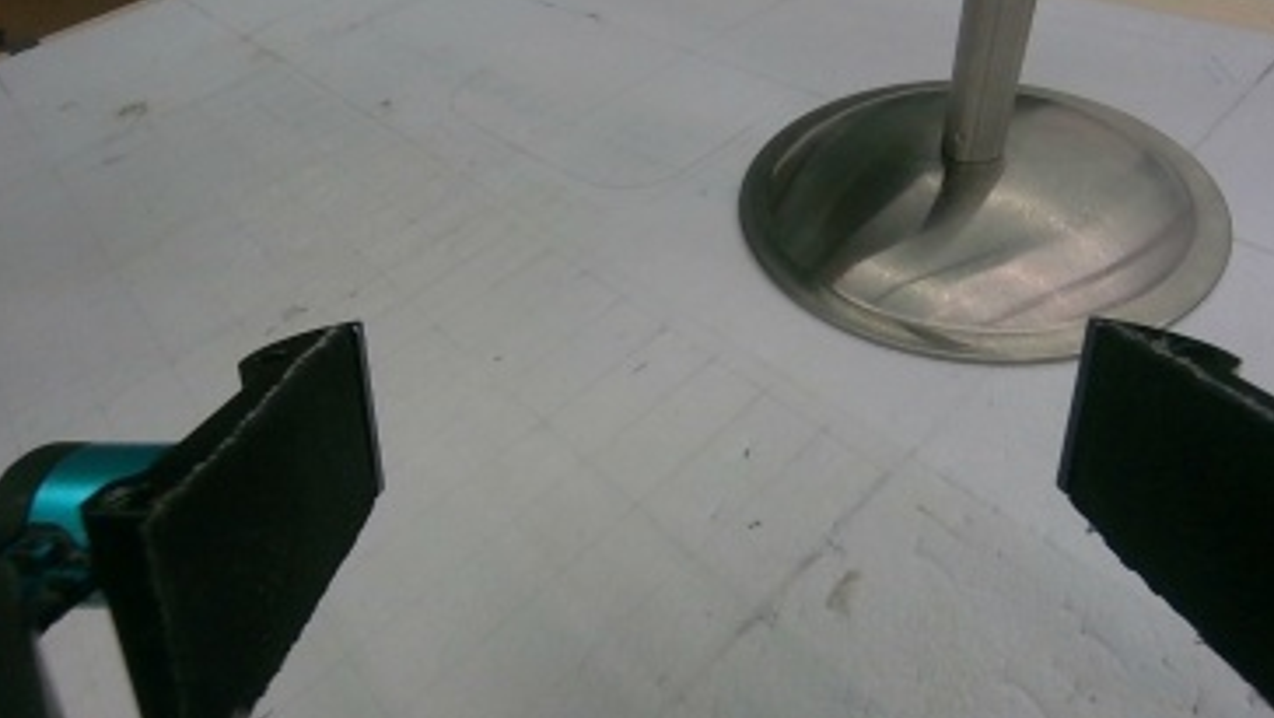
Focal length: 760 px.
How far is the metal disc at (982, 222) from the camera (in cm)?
22.3
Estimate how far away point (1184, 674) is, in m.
0.142
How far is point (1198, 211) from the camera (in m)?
0.227
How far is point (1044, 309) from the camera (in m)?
0.208
